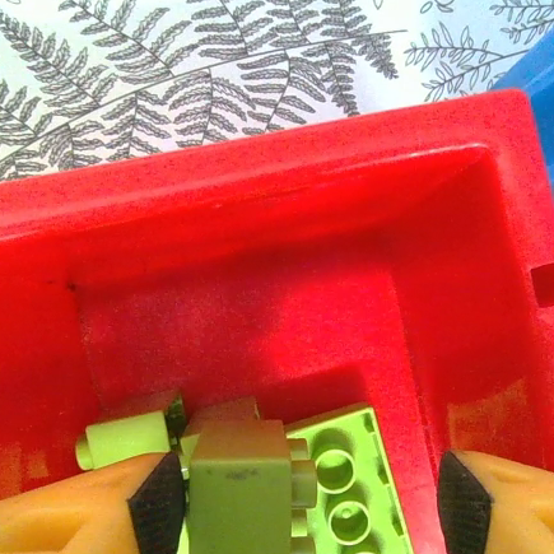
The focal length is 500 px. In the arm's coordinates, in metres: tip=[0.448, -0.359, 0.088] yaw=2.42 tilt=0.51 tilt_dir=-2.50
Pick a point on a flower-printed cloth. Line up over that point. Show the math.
Flower-printed cloth: pixel (18, 82)
Where the gripper would land: (306, 465)
Offset right in the image ≈ -0.082 m
Offset up in the image ≈ 0.104 m
Image right, in the arm's axes = (cos(yaw), sin(yaw)) = (cos(2.42), sin(2.42)) = (-0.751, 0.661)
Image up, in the arm's axes = (-sin(yaw), cos(yaw)) = (-0.661, -0.751)
Move = offset right × image right + offset up × image up = -0.082 × (-0.751, 0.661) + 0.104 × (-0.661, -0.751) = (-0.007, -0.132) m
Target = tip + move = (0.448, -0.359) + (-0.007, -0.132) = (0.441, -0.491) m
Distance to move = √((-0.007)² + (-0.132)²) = 0.132 m
Already lined up (within 0.02 m)? 0.132 ≥ 0.02, so no
